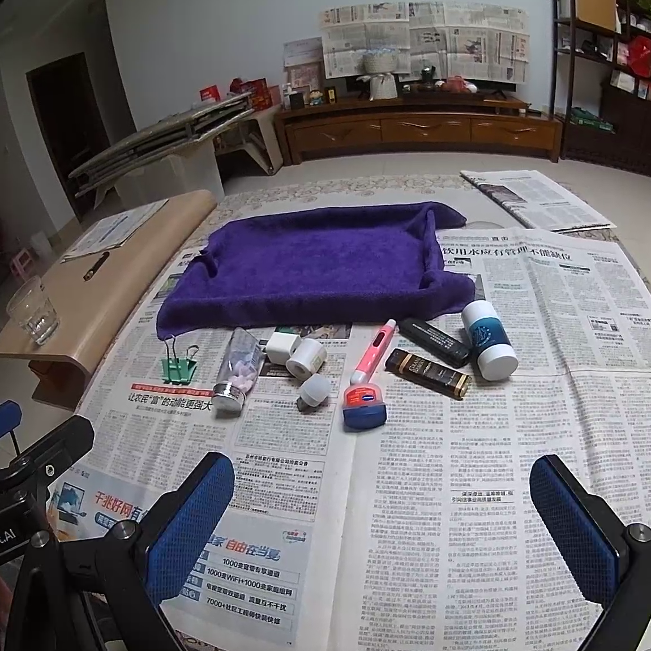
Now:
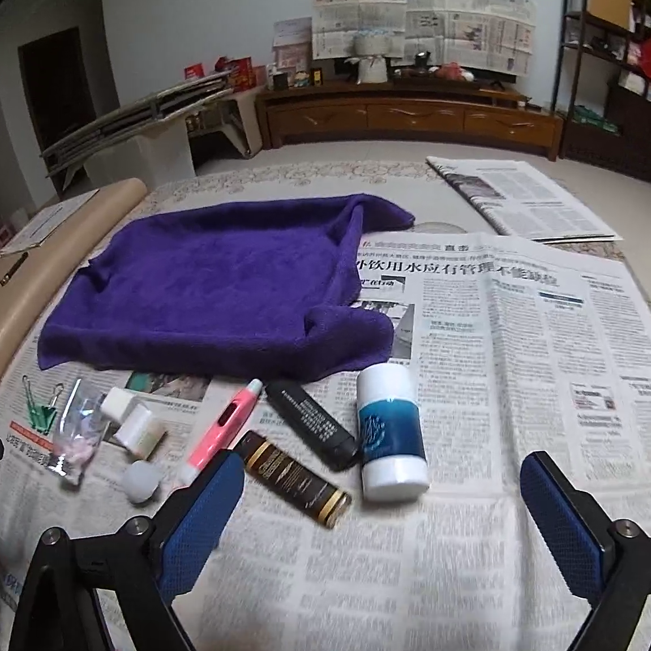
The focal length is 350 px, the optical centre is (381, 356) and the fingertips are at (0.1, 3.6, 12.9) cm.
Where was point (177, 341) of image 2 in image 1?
[328, 296]
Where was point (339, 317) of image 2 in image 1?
[446, 277]
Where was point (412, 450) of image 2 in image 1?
[507, 343]
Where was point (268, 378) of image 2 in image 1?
[398, 319]
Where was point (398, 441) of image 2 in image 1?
[498, 337]
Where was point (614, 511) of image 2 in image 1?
[627, 384]
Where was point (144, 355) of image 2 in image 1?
[293, 310]
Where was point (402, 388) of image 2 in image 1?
[493, 312]
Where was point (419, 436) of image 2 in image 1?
[507, 338]
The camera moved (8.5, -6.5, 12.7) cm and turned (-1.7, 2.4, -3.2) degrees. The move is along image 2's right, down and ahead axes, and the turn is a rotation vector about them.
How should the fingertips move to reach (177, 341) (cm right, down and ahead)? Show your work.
Same point in image 1: (328, 296)
Lens distortion: too large to triangulate
Estimated depth ≈ 22.2 cm
Right of the camera ≈ -14.8 cm
Down from the camera ≈ -1.1 cm
From the fingertips = (right, down, depth) − fingertips = (-14.8, -1.1, 22.2) − (0.1, 3.6, 12.9) = (-14.9, -4.7, 9.3) cm
Between the fingers? no
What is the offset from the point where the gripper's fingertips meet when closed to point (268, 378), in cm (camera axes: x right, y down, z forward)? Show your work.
Same point in image 1: (398, 319)
Lens distortion: small
Corrected for the turn = (398, 319) rotated by (1.7, -2.4, 3.2) degrees = (386, 309)
Parallax in x = 386 − 268 = 118 px
Pixels from centre = 386 − 381 = 5 px
Depth = (focal length × move right − pixels from centre × move ahead) ÷ parallax = (350 × 8.5 − 5 × 12.7) ÷ 118 = (2975 − 63.5) ÷ 118 = 2911.5 ÷ 118 = 24.7 cm
Right of the camera ≈ -8.3 cm
Down from the camera ≈ 1.6 cm
From the fingertips = (right, down, depth) − fingertips = (-8.3, 1.6, 24.7) − (0.1, 3.6, 12.9) = (-8.4, -2.0, 11.8) cm
Between the fingers? no
